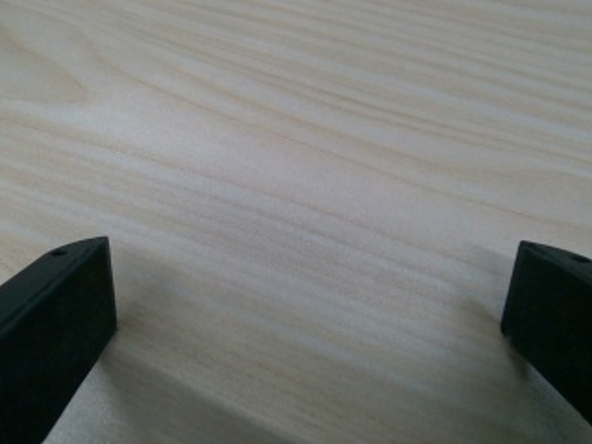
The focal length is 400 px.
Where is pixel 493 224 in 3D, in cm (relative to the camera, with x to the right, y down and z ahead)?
(5.3, 0.1, 11.3)

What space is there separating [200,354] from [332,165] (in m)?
0.063

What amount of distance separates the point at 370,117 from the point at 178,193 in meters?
0.064

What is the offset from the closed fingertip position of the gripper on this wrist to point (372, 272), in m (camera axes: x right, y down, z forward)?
(0.019, 0.007, -0.008)

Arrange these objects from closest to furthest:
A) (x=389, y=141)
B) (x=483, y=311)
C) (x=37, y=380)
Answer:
(x=37, y=380) < (x=483, y=311) < (x=389, y=141)

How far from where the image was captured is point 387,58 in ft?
0.460

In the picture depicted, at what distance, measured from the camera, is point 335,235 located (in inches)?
4.27

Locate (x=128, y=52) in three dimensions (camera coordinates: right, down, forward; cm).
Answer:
(-5.8, -5.9, 13.5)

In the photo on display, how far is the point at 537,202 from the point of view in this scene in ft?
0.384

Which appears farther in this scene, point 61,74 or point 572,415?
point 61,74

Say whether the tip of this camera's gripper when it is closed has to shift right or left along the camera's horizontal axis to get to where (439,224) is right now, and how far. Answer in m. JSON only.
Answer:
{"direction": "right", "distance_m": 0.038}

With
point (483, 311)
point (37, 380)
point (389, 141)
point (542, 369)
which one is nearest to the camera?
point (37, 380)

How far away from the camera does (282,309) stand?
99 millimetres

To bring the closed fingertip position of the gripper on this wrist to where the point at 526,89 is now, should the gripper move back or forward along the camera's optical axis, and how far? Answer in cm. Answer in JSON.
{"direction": "forward", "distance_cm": 2.4}

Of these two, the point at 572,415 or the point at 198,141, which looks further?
the point at 198,141

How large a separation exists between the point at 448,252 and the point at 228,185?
0.062m

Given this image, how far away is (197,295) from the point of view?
0.099 m

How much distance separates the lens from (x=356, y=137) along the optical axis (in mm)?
124

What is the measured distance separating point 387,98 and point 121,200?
3.46 inches

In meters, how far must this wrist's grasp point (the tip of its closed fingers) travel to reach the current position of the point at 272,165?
0.025

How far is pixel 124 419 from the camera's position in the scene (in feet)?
0.280

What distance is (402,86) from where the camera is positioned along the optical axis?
134 mm

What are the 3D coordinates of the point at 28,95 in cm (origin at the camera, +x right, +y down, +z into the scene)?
(-8.7, -4.1, 12.4)

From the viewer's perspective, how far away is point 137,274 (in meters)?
0.100

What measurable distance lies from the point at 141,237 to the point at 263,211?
0.110ft

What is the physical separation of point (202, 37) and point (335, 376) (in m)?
0.119

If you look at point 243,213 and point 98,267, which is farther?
point 243,213
